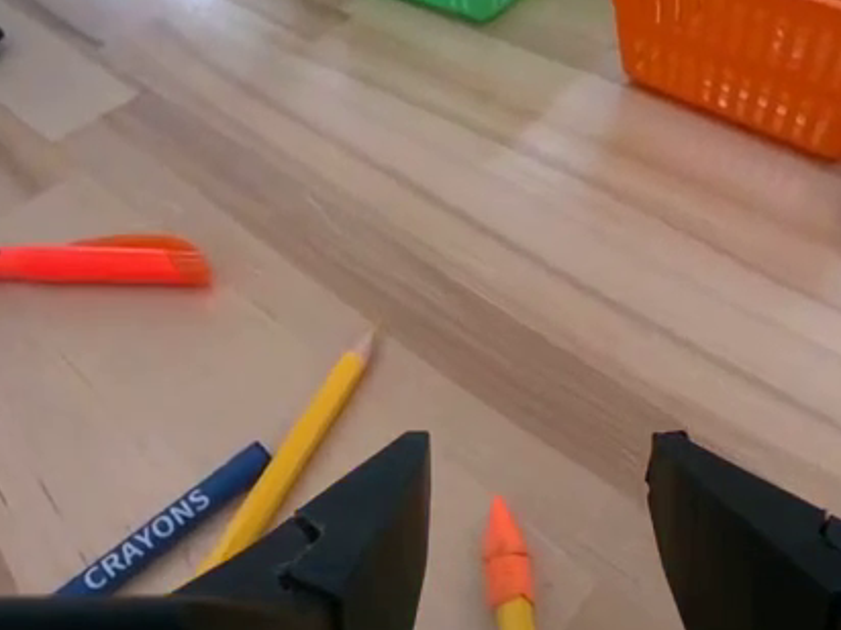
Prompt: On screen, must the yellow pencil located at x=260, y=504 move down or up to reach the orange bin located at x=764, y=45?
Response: Up.

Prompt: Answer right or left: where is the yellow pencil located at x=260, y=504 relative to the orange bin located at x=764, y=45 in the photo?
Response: Left.

